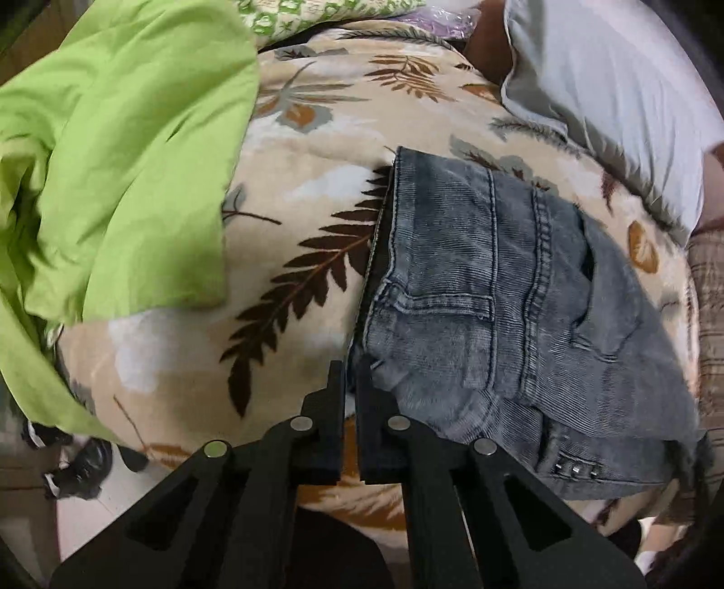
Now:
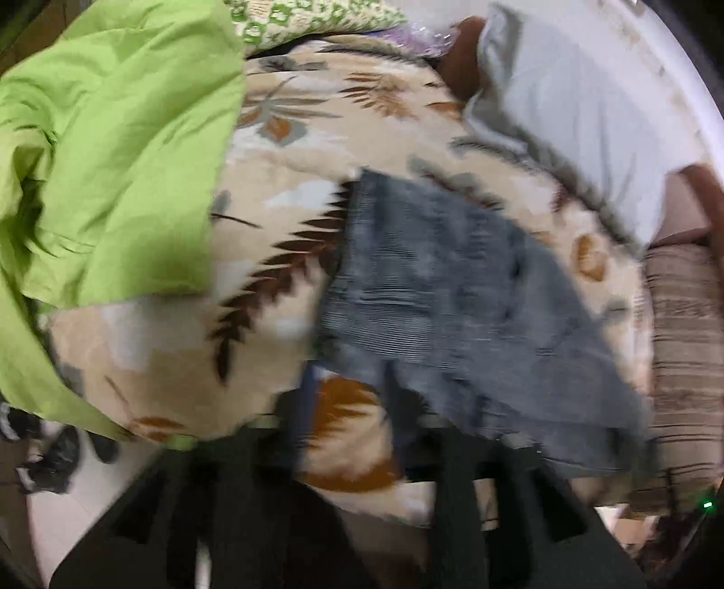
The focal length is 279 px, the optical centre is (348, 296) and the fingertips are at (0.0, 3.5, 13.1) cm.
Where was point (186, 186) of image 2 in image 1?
[194, 182]
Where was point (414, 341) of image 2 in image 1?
[472, 359]
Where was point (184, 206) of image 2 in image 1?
[193, 204]
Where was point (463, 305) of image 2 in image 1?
[528, 310]
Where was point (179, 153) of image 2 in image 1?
[185, 148]
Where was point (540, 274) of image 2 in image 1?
[605, 268]
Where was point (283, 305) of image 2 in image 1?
[310, 316]
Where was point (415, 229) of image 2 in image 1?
[466, 218]
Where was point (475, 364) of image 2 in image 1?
[542, 382]
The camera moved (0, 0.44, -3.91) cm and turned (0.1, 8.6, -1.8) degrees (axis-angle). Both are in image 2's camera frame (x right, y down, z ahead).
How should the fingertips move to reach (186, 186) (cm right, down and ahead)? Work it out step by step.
In image 1: (194, 182)
Lens distortion: too large to triangulate
Estimated depth ~ 19.0 cm
Right of the camera ~ -13.4 cm
Down from the camera ~ -9.1 cm
From the fingertips = (right, down, depth) - fingertips = (-13.4, -9.1, 19.0) - (0.0, 3.5, 13.1) = (-13.4, -12.6, 5.9) cm
Between the fingers? no
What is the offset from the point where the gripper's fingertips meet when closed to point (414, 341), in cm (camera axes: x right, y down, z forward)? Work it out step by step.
In image 1: (472, 359)
Lens distortion: too large to triangulate
Estimated depth ~ 18.7 cm
Right of the camera ~ 4.6 cm
Down from the camera ~ 3.1 cm
From the fingertips = (right, down, depth) - fingertips = (4.6, 3.1, 18.7) - (0.0, 3.5, 13.1) = (4.6, -0.4, 5.6) cm
Between the fingers? no
